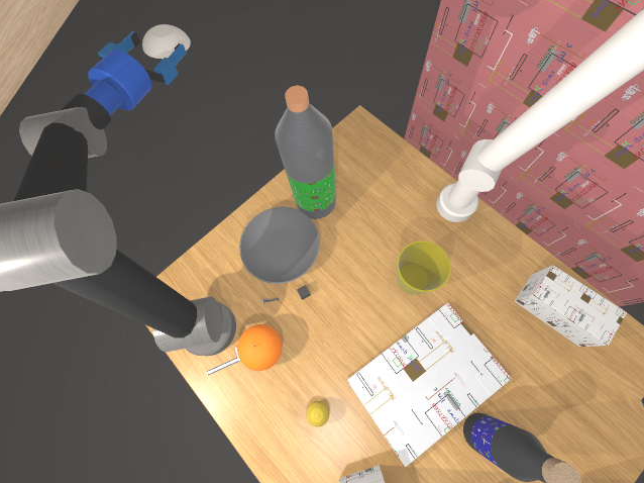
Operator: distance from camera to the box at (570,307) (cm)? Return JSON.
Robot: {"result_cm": 55.5}
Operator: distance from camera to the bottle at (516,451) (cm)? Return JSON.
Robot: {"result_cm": 41.7}
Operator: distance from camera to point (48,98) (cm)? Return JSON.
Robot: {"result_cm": 203.1}
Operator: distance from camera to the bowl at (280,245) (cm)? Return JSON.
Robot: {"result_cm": 69.7}
